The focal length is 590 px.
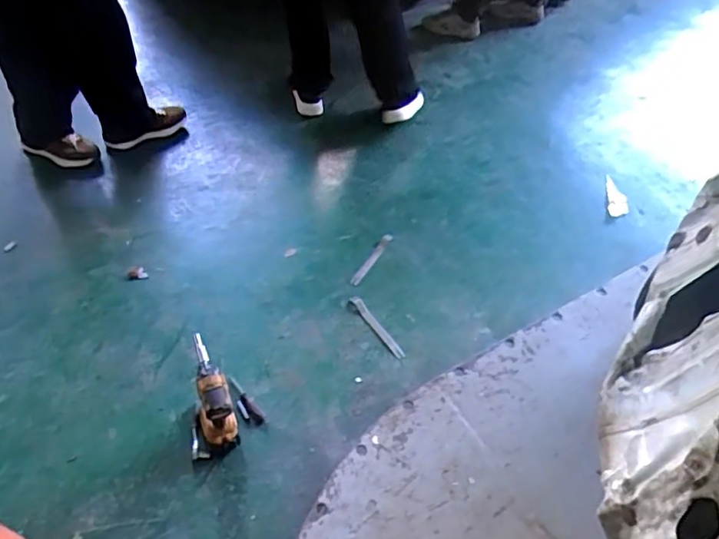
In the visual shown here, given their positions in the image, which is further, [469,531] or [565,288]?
[565,288]

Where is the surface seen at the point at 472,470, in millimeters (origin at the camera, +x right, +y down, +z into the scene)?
(240, 426, 1260)

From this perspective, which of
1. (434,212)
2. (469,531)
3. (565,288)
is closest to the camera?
(469,531)

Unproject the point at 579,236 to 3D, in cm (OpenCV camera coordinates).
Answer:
(73.7, -10.9, 199.0)

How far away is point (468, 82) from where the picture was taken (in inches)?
92.90

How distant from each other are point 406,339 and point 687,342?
0.924m

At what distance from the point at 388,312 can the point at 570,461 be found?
65.4 cm

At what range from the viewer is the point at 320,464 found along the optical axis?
4.675 feet

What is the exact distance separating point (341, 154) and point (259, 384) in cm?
90.9

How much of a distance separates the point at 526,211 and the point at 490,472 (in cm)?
107.7

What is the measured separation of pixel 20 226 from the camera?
1628 millimetres

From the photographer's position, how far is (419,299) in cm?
172.3

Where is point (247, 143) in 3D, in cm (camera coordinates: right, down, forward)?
(-38.2, -43.0, 203.4)

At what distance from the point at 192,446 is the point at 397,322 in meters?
0.632

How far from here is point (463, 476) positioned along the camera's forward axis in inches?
49.36

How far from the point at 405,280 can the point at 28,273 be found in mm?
1045

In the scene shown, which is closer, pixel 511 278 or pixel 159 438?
pixel 159 438

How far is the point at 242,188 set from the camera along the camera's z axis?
1883 mm

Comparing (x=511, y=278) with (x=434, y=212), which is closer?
(x=511, y=278)

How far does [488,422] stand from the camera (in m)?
1.316

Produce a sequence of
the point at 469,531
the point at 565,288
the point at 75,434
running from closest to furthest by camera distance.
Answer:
the point at 469,531
the point at 75,434
the point at 565,288

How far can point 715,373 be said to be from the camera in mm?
706

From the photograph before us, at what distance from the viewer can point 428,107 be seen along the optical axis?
2236 millimetres
